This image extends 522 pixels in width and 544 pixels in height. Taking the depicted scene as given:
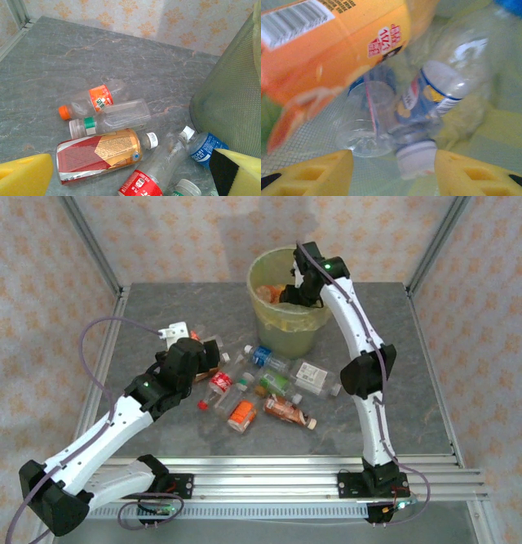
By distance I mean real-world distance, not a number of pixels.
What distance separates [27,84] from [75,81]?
11.2 centimetres

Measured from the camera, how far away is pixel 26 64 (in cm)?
42.5

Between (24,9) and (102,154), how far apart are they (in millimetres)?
567

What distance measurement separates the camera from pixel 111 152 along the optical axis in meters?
0.268

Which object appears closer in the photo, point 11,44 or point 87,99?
point 87,99

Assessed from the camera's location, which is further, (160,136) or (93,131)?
(160,136)

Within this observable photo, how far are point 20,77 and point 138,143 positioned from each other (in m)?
0.338

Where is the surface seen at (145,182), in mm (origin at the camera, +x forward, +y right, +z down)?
(255, 26, 134)

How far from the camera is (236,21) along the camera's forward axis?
1.564 ft

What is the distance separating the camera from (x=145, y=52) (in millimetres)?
524

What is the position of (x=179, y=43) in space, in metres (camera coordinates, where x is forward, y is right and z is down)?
(0.561, 0.180, -0.193)

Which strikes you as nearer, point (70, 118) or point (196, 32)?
point (70, 118)

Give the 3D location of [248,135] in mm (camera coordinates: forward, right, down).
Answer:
(275, 207, 63)

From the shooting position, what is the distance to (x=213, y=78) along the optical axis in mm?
330

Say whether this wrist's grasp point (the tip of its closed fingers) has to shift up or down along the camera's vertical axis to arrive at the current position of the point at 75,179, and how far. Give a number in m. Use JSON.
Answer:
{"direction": "down", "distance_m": 0.090}

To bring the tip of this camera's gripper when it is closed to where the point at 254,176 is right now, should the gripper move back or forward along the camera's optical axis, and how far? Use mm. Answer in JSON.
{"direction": "back", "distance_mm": 32}

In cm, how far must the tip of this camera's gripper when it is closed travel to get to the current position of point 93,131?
22.4

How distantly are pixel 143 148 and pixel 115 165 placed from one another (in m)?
0.075

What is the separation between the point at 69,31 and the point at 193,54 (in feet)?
1.401

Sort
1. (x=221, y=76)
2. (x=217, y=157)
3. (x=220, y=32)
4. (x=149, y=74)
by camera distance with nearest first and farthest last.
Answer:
(x=217, y=157)
(x=221, y=76)
(x=149, y=74)
(x=220, y=32)

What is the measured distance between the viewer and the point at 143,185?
0.828 feet

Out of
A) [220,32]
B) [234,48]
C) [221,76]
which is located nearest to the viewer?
[234,48]

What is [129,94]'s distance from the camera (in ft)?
1.381

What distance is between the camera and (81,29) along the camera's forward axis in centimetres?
54.0

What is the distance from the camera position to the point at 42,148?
315mm

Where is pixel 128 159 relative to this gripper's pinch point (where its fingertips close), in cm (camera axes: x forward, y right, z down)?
(18.3, 0.0, 7.0)

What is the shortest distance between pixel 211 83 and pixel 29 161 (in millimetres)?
348
